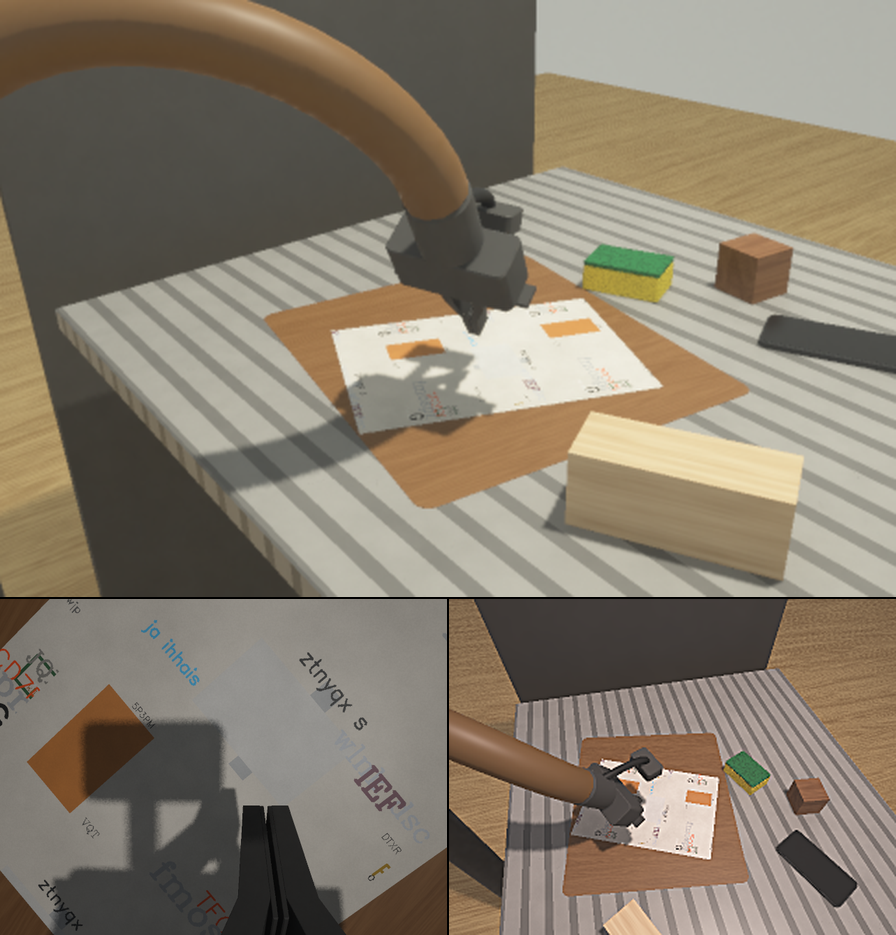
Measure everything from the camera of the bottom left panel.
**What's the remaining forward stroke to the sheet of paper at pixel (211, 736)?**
The gripper's remaining advance to be level with the sheet of paper at pixel (211, 736) is 6.4 cm.

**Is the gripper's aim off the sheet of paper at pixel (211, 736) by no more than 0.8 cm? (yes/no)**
no

